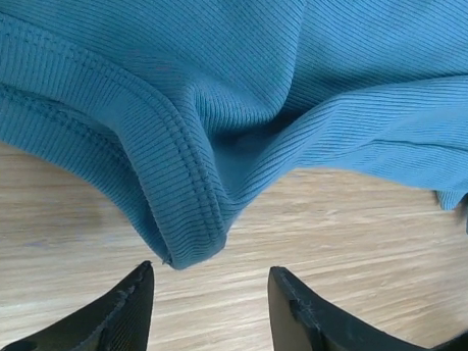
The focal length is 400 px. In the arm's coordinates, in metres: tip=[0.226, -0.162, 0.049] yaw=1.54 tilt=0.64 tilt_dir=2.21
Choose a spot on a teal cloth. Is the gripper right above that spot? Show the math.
Teal cloth: pixel (178, 90)
Spot straight below the gripper: (168, 224)
Gap right in the picture: about -0.008 m, after correcting for the viewing angle (in raw pixels, the point is right of the landing spot)
Gap up in the picture: about 0.064 m
Picture right, in the arm's axes = (cos(yaw), sin(yaw)) = (cos(1.54), sin(1.54)) = (0.031, 1.000)
Picture up, in the arm's axes = (-sin(yaw), cos(yaw)) = (-1.000, 0.031)
Move = gap right * picture right + gap up * picture up = -0.008 * (0.031, 1.000) + 0.064 * (-1.000, 0.031) = (-0.064, -0.006) m
Target = tip + move = (0.226, -0.162) + (-0.064, -0.006) = (0.162, -0.168) m
Distance to move = sqrt((-0.064)^2 + (-0.006)^2) = 0.064 m
Lined up (within 0.02 m)? 0.064 >= 0.02, so no
